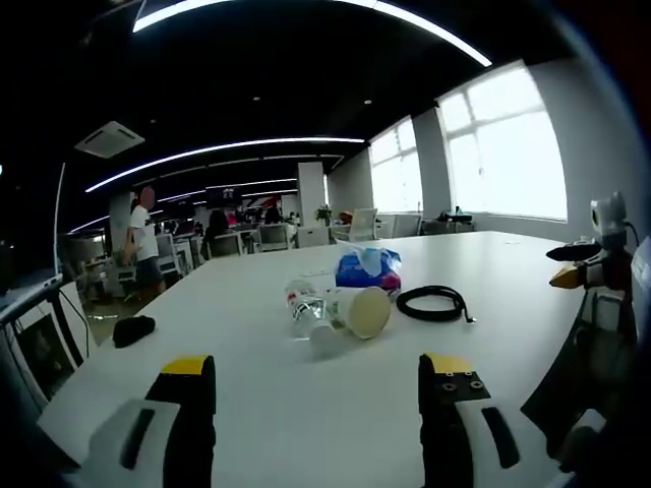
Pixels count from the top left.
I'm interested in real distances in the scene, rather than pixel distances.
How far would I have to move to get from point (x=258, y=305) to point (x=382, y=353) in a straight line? 28.6 centimeters
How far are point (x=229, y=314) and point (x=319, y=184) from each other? 595.8 centimeters
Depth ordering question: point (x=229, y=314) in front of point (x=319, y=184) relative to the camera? yes
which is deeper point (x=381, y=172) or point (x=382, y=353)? point (x=381, y=172)
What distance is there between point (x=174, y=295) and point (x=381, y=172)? 494.8 centimeters
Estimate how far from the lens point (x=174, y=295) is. 52.9 centimeters
